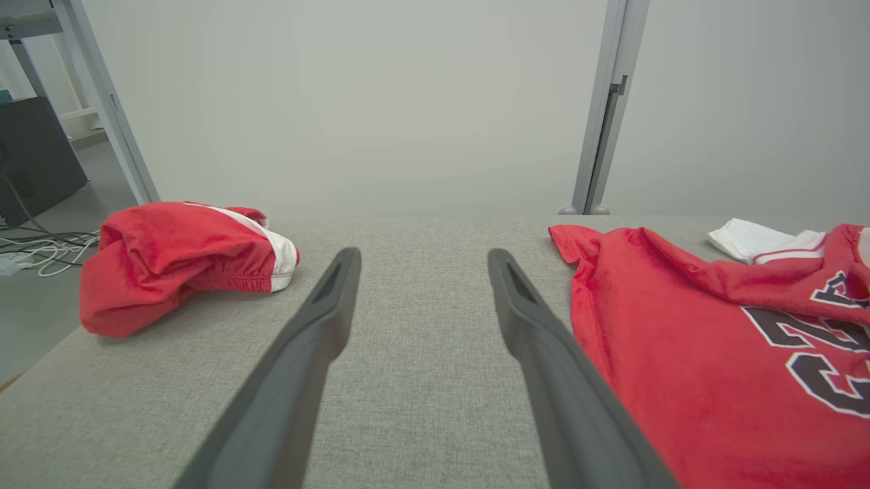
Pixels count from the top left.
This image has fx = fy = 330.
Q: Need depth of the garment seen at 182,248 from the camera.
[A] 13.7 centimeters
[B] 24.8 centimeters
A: [B] 24.8 centimeters
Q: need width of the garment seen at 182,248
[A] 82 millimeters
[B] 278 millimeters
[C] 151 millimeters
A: [A] 82 millimeters
